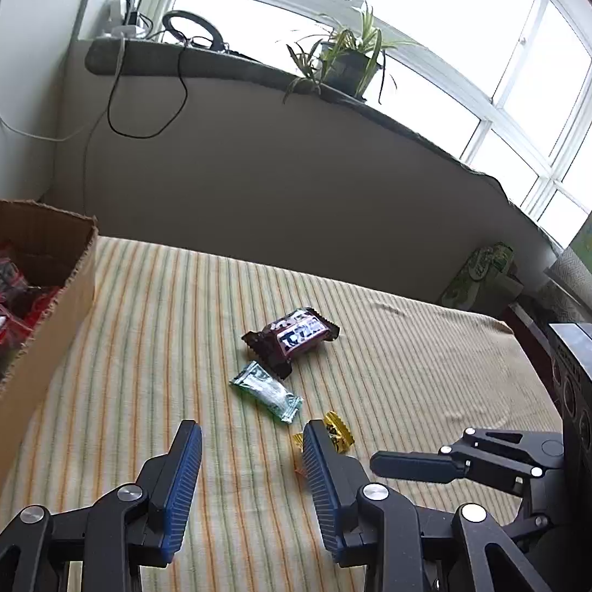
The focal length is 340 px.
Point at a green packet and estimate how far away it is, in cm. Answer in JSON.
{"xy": [254, 380], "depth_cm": 21.5}
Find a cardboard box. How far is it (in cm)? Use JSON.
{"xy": [54, 242], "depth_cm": 19.2}
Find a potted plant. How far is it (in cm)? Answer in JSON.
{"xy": [341, 60], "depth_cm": 44.5}
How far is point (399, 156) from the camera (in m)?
0.588
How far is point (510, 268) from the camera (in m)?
0.766
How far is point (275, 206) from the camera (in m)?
0.657
